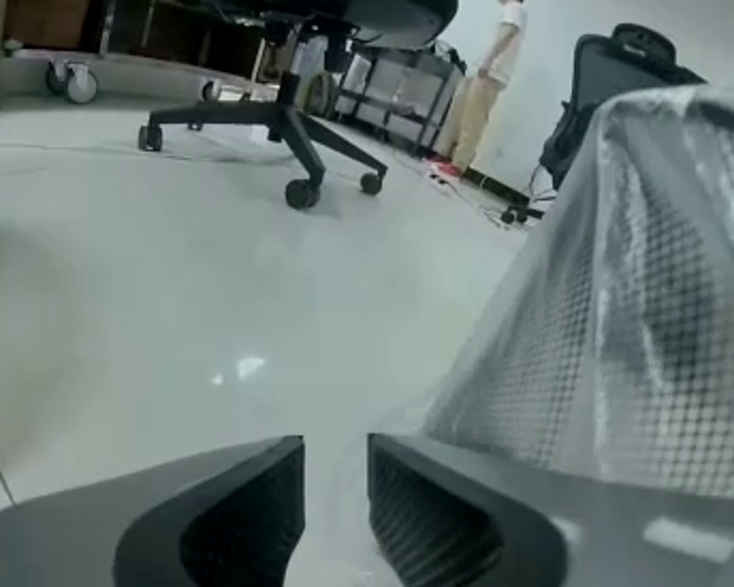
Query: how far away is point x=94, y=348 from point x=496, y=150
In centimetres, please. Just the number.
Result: 312.6
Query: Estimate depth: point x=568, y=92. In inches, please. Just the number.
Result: 88.0
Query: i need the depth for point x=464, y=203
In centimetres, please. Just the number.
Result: 150.8
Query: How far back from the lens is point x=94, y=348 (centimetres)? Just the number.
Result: 21.5
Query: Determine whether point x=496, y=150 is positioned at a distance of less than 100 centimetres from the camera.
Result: nope
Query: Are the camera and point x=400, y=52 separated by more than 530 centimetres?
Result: nope
